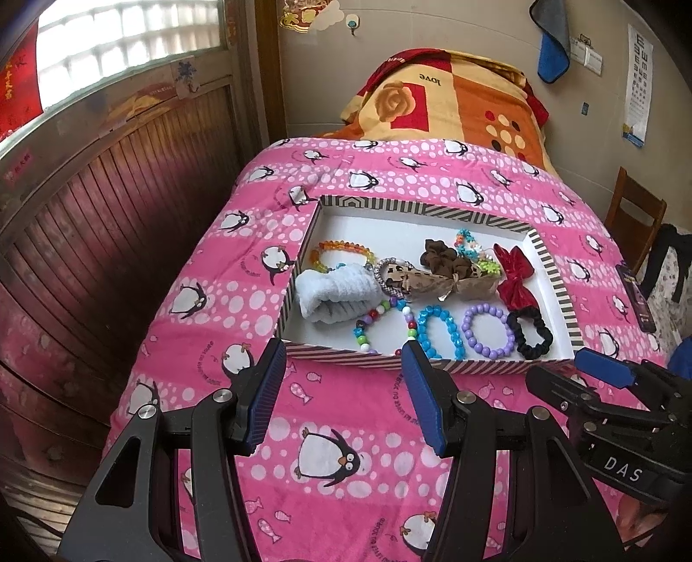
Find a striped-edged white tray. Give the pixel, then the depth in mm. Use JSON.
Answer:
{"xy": [555, 278], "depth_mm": 268}

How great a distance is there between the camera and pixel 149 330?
257 millimetres

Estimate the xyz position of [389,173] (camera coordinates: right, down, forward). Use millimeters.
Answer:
(85, -198, 447)

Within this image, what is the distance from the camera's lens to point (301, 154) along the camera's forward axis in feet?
1.60

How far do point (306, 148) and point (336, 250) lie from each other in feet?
0.98

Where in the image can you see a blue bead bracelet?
[439,331]

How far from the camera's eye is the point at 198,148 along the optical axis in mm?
453

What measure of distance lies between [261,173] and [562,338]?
535 mm

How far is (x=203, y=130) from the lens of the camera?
0.45m

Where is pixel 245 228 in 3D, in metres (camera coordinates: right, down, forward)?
(-0.137, -0.077, 0.352)

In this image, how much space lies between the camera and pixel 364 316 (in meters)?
0.27

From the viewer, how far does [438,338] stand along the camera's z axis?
254 mm

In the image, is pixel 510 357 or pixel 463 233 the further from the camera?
pixel 463 233

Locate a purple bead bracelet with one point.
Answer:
(489,331)

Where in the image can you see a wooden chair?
(632, 221)

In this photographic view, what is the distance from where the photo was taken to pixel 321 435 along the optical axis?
7.74 inches

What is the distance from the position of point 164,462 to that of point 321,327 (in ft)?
0.70

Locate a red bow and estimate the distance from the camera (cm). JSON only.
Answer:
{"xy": [515, 279], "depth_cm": 28.0}

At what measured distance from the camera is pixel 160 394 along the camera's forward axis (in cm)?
20.7

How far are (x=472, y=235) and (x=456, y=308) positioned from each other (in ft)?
0.47

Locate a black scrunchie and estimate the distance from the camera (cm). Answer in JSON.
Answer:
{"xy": [530, 335], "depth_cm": 25.0}

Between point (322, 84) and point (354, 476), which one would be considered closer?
point (354, 476)

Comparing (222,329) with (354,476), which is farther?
(222,329)
